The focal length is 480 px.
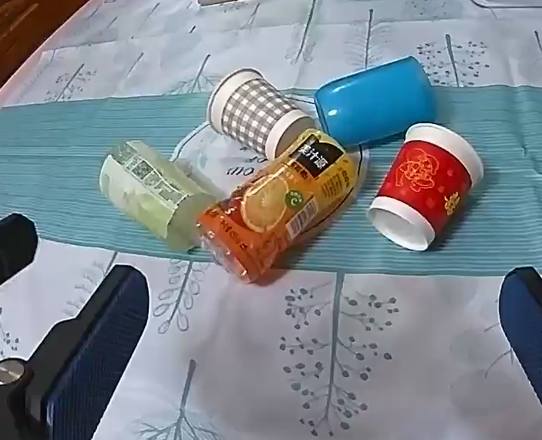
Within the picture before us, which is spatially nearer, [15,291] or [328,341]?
[328,341]

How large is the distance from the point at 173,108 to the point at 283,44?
0.660ft

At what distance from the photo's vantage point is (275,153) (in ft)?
1.64

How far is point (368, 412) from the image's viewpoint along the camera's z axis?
353 mm

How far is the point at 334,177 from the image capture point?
1.459 feet

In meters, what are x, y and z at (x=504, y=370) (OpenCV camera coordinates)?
(0.185, 0.129, 0.341)

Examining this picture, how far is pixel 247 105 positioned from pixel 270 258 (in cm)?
18.0

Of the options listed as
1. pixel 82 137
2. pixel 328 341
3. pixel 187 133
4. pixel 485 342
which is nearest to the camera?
pixel 485 342

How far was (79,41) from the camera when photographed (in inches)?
36.18

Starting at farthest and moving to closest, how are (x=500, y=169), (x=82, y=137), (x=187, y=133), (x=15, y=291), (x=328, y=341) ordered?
(x=82, y=137) → (x=187, y=133) → (x=15, y=291) → (x=500, y=169) → (x=328, y=341)

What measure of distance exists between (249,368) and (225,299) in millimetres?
77

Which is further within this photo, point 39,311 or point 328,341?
point 39,311

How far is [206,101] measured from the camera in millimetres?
660

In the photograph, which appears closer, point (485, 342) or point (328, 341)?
point (485, 342)

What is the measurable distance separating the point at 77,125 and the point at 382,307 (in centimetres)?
55.0

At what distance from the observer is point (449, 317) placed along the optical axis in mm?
384

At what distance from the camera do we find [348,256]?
448 millimetres

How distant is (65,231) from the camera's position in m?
0.56

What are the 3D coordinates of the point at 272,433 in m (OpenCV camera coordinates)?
(-0.003, 0.176, 0.361)

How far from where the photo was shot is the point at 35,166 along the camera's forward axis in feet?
2.18

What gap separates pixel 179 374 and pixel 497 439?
0.27 m

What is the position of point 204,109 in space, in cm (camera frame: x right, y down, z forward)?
(-9.4, -15.1, 64.6)

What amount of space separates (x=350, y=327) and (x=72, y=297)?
0.30 m
